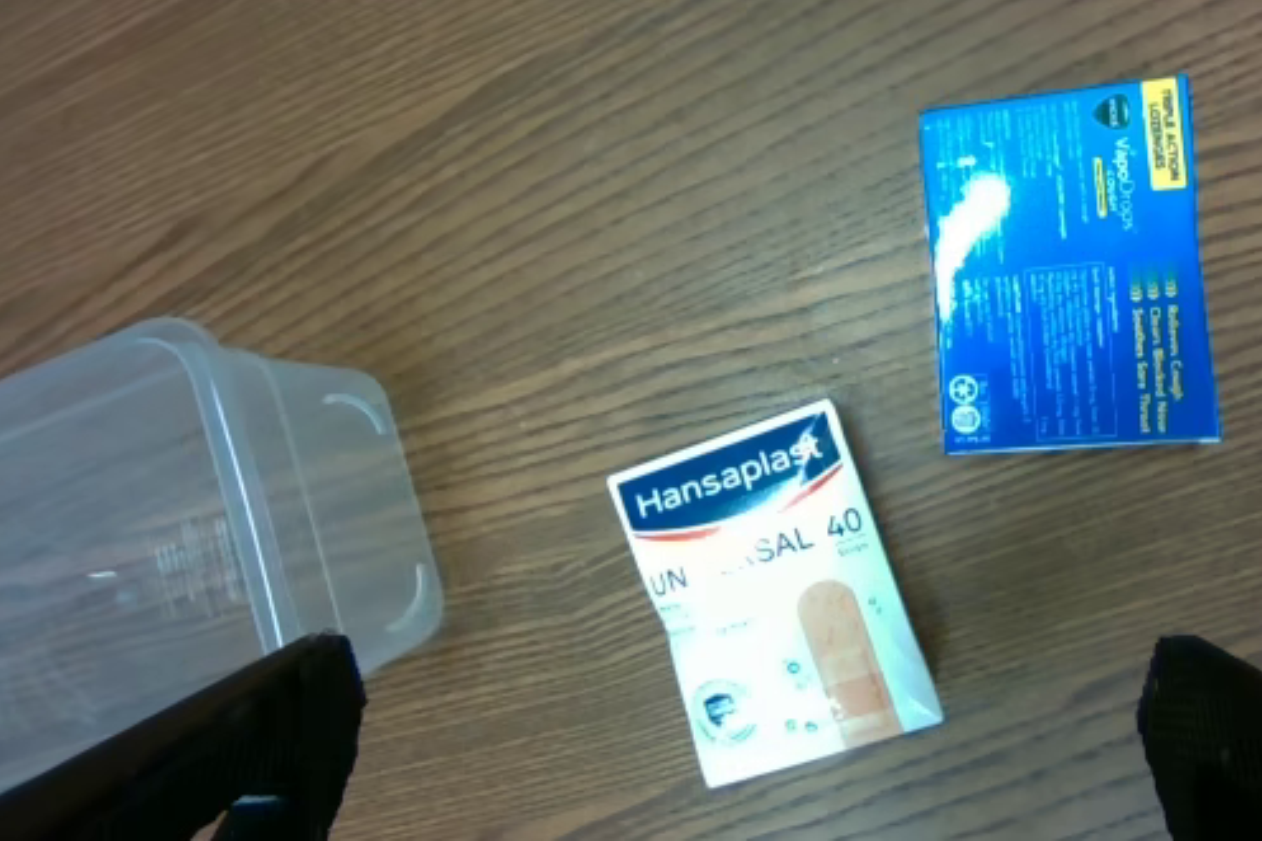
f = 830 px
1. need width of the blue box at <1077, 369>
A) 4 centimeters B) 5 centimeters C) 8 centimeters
C)
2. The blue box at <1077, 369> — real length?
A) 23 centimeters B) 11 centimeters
B)
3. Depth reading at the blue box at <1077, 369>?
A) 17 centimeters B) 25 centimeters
B)
